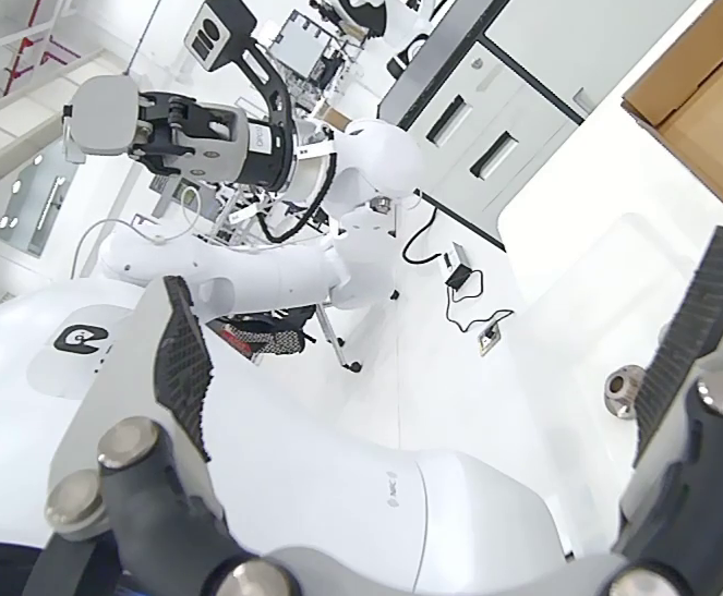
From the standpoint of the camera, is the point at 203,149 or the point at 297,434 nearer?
the point at 203,149

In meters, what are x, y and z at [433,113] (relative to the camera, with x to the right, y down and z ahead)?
(0.131, -0.370, 1.036)

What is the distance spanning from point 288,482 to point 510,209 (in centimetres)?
64.0

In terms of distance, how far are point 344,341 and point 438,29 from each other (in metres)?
3.002

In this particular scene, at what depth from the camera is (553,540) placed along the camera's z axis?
55.5 centimetres

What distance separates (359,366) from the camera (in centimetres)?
363.0

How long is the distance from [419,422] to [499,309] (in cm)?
71.8

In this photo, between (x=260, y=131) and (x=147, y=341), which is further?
(x=260, y=131)

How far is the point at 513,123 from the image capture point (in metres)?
1.047

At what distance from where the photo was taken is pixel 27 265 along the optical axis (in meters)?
6.475

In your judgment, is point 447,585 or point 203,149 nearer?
point 203,149

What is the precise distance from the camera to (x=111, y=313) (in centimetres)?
46.6

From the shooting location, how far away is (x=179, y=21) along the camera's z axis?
591.8cm

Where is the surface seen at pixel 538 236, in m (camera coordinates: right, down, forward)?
(0.271, -0.093, 0.807)

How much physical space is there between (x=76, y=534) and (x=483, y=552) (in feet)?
1.609

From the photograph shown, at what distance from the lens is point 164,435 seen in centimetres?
8.7

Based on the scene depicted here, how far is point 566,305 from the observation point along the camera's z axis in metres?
0.661

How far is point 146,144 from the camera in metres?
0.403

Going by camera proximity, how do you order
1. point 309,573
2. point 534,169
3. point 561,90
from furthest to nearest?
1. point 534,169
2. point 561,90
3. point 309,573

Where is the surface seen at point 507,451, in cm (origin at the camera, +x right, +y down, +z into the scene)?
(48.7, 54.3, 181.7)

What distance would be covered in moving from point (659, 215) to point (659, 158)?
9.5cm

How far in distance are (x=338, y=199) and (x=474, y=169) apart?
0.705 m

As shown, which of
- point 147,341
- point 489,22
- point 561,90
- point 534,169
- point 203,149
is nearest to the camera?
point 147,341
